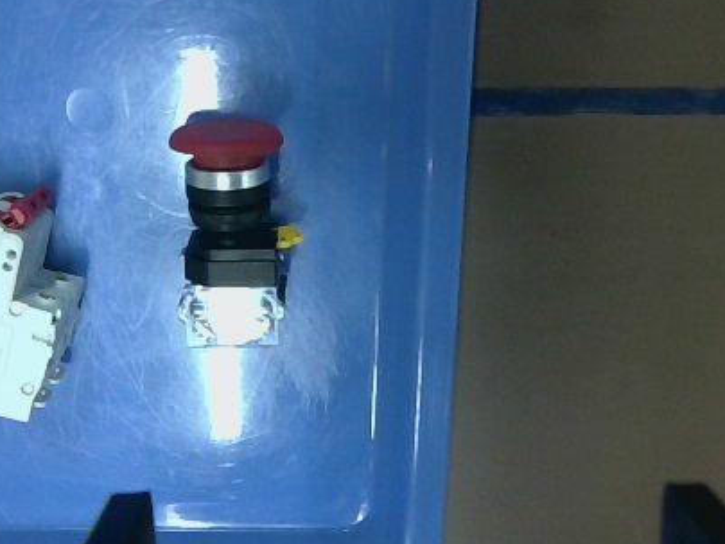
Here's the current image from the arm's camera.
To grab the red cap at pixel (221, 142), do I steer left or right? Left.
How far is it, along the gripper's heading, from the fingertips to the red cap at pixel (221, 142), in meters? 0.116 meters.
wrist view, how much up or down to line the jaws with the red cap at pixel (221, 142), in meters? 0.066 meters up.
